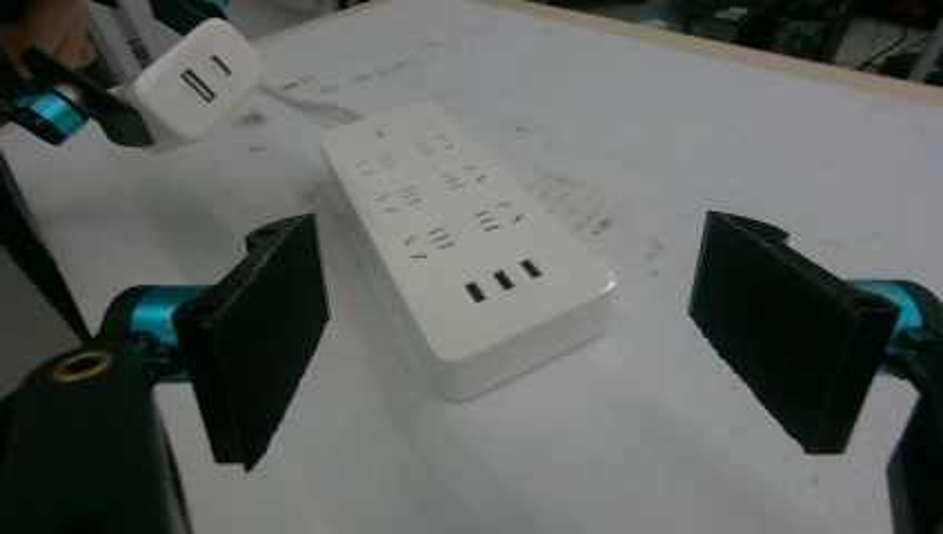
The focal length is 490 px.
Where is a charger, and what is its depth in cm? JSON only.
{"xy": [192, 85], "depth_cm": 17.5}
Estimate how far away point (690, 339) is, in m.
0.220
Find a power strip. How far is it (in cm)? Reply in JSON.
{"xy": [505, 285], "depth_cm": 21.1}
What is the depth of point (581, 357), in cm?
21.8
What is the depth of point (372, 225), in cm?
25.0
